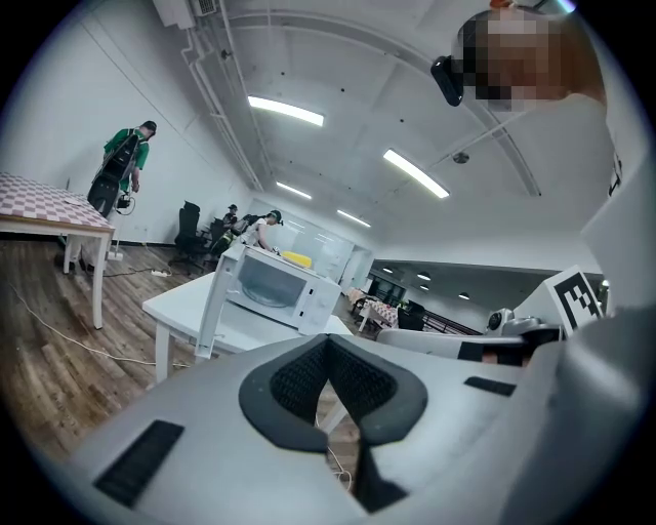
Of the surface at (195, 326) and the surface at (361, 209), the lower depth value goes to the surface at (195, 326).
The Euclidean distance from the surface at (345, 142) to the surface at (361, 209) measures two hundred eighty-three centimetres.
The range from the camera to the surface at (264, 121) is two hundred ninety-five centimetres.
Between the surface at (345, 142) and the surface at (190, 257), the one that comes first in depth is the surface at (190, 257).
Along the camera's viewing axis, the surface at (297, 126) is two hundred ninety-two centimetres out.
The depth of the surface at (359, 170) is three hundred eighty centimetres.
